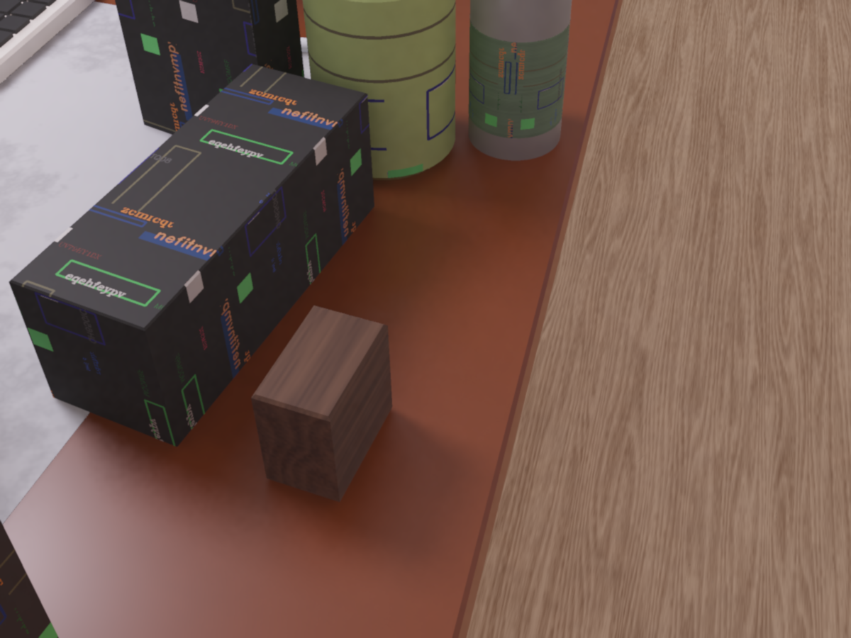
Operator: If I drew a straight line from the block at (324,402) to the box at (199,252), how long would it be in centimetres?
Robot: About 8.8 cm
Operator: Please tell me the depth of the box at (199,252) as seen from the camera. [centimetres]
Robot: About 44.5 cm
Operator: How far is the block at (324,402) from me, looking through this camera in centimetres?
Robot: About 41.0 cm
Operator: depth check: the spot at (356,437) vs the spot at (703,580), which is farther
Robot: The spot at (703,580)
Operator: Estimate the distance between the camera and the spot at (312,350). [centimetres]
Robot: About 43.0 cm
